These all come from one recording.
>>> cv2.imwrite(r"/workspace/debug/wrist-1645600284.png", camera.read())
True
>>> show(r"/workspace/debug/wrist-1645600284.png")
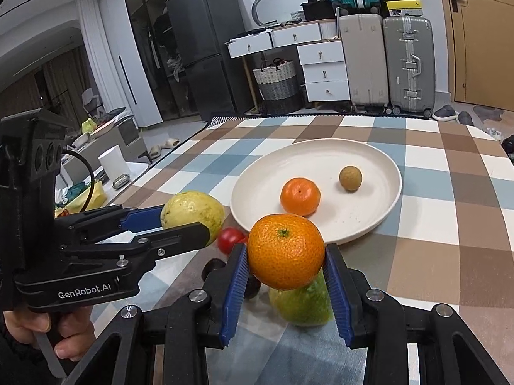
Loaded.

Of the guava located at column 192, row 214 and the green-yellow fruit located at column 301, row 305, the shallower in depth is the green-yellow fruit.
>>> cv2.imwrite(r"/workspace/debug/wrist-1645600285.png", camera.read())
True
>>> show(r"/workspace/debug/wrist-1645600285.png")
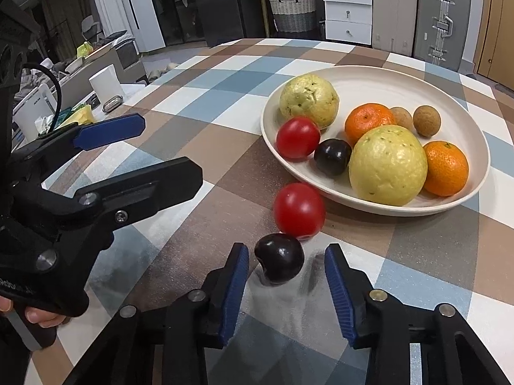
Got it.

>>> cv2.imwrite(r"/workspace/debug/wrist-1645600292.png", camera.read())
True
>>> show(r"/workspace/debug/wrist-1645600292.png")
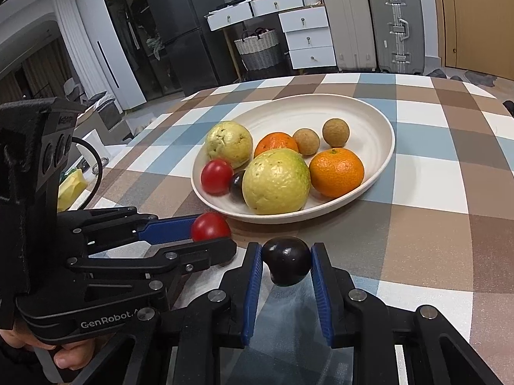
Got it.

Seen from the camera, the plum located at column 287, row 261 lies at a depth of 11 cm.
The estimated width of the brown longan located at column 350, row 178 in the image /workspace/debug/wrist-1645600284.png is 3 cm.
